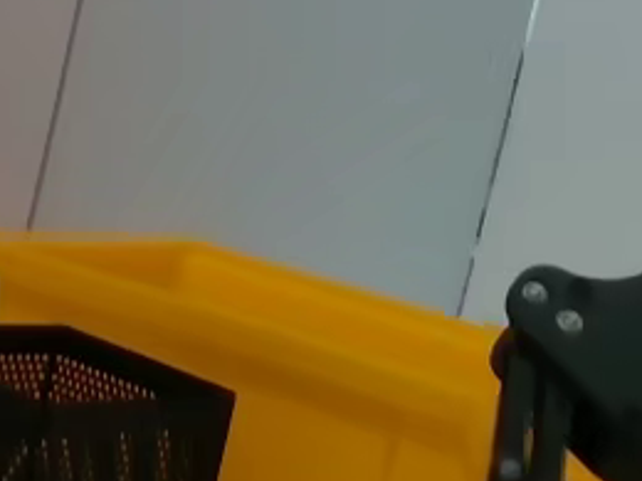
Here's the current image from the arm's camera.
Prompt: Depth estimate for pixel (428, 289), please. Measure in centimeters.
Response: 94.4

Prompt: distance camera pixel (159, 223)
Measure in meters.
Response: 0.709

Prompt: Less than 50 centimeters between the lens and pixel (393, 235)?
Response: Nope

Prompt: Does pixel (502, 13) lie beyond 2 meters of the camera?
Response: Nope

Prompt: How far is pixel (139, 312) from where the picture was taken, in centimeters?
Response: 48.7

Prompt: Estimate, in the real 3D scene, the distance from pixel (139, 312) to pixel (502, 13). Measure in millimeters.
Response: 502

